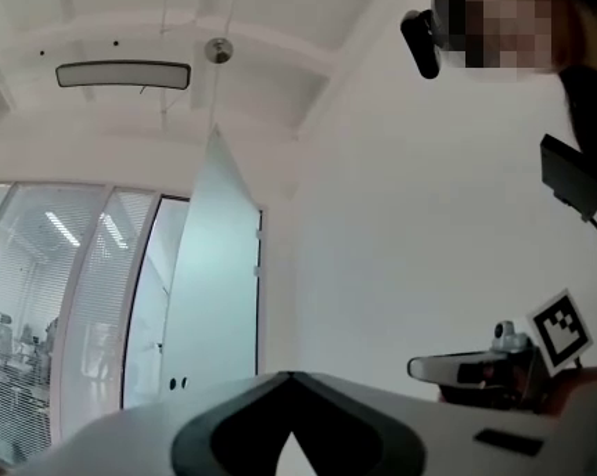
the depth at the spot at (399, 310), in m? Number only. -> 0.72
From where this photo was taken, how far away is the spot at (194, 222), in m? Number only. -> 0.83
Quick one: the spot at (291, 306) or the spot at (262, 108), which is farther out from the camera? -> spot at (262, 108)
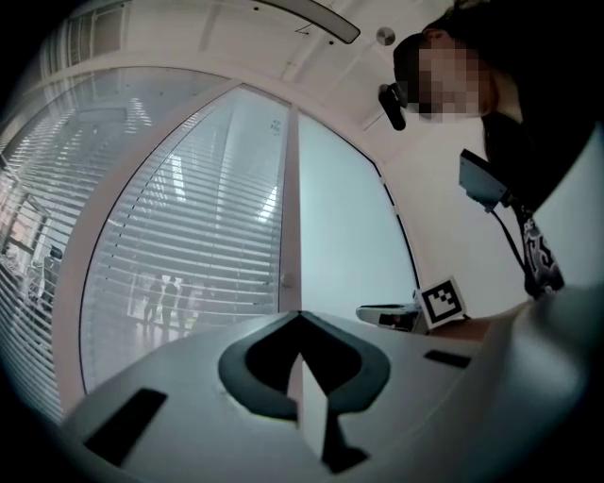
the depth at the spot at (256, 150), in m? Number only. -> 0.43
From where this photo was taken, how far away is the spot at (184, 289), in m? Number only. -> 0.21
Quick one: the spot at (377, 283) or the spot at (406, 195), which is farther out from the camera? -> spot at (406, 195)
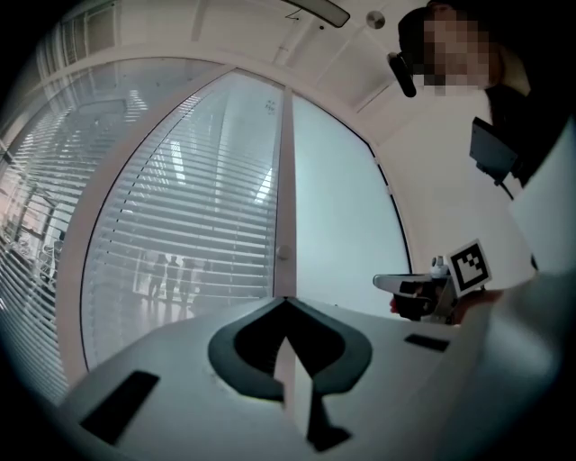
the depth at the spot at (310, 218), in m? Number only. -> 0.42
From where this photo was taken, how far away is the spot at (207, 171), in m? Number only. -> 0.29
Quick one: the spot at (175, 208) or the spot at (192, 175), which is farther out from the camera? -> spot at (192, 175)
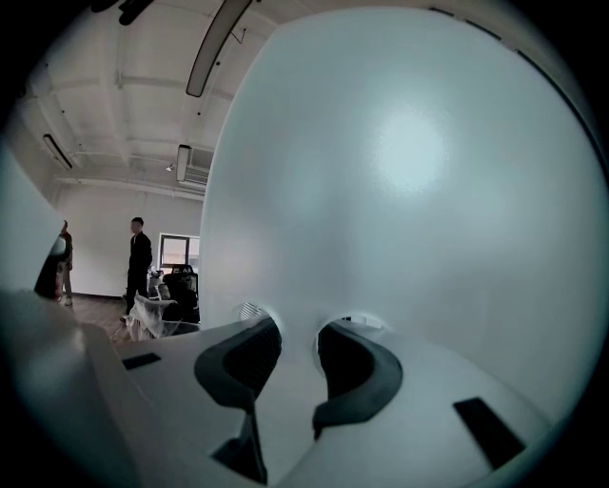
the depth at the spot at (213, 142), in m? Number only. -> 2.55
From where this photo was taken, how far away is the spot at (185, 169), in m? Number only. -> 2.16
